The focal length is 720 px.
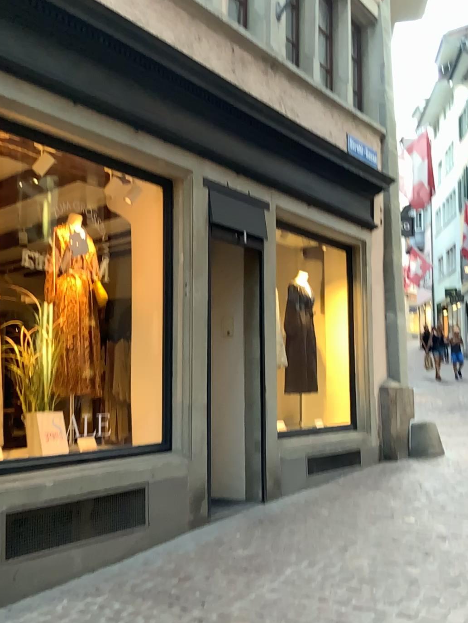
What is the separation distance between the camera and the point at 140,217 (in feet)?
15.9

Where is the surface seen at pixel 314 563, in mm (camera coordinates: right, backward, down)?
(481, -4275, 1508)

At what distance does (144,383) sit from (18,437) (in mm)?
858

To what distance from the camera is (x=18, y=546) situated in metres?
3.85

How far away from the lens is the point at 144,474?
15.4 ft

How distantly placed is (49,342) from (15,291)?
0.40 m

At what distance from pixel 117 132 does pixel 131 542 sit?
2.58 m

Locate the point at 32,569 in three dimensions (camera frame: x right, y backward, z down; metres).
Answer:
(-1.09, -3.88, 1.40)

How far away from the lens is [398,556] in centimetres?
435

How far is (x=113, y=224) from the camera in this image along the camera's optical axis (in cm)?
483

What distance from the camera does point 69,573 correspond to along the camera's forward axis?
13.4 feet

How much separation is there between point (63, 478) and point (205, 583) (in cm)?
101

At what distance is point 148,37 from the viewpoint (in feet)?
15.6

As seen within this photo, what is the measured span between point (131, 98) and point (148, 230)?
84cm

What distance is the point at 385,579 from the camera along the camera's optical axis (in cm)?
394

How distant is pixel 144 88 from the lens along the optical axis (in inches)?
189

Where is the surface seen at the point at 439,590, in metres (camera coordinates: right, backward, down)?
(1.08, -3.74, 1.46)
